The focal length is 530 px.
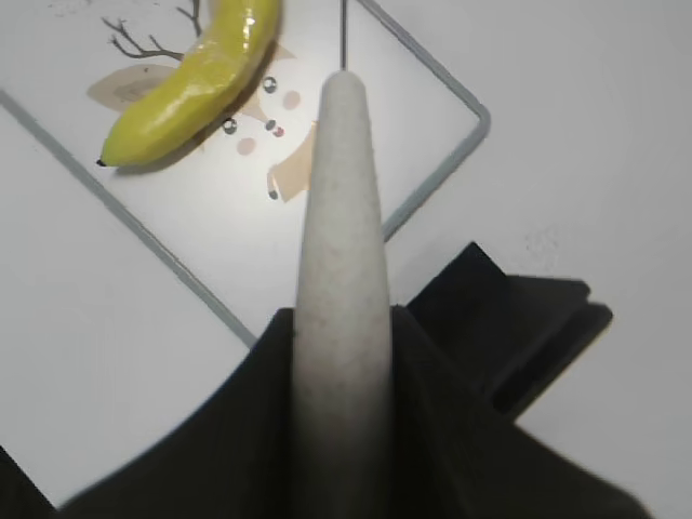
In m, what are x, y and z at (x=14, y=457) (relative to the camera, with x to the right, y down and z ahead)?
(-0.215, 0.141, 0.344)

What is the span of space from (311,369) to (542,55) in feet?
1.08

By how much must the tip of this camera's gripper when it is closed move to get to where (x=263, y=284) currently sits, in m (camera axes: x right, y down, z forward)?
(-0.054, 0.004, 0.223)

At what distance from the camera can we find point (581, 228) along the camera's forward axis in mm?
354

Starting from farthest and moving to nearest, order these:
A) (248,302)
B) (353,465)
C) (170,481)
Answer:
(248,302) → (353,465) → (170,481)

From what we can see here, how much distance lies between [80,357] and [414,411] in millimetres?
327

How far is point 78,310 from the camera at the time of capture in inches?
13.65

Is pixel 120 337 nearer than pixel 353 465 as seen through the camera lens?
No

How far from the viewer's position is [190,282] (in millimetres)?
345

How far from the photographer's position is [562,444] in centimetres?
35.1

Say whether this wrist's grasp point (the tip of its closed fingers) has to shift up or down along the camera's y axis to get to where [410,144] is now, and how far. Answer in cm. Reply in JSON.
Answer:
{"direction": "up", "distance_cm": 8.8}

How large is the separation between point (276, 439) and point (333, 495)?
1.4 cm

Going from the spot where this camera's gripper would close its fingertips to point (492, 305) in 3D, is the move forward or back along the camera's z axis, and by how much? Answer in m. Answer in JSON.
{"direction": "forward", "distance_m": 0.183}

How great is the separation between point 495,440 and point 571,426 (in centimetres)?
32.3

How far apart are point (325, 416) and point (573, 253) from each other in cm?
30.9

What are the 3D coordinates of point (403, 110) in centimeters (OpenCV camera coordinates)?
(3.6, -8.4, 34.8)

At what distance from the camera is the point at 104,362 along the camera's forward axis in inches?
13.62

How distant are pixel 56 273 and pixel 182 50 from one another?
16.6cm

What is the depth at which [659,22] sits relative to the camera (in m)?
0.36

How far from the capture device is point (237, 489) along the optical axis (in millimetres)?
60

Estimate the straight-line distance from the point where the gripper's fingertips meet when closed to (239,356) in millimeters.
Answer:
243

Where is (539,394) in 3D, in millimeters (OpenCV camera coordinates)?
(82, 66, 229)

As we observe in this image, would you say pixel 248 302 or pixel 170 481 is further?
pixel 248 302

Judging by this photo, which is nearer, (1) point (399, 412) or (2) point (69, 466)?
(1) point (399, 412)

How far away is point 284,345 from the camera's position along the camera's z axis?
0.10m

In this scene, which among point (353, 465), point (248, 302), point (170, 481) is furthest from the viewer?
point (248, 302)

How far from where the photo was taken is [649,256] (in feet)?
1.16
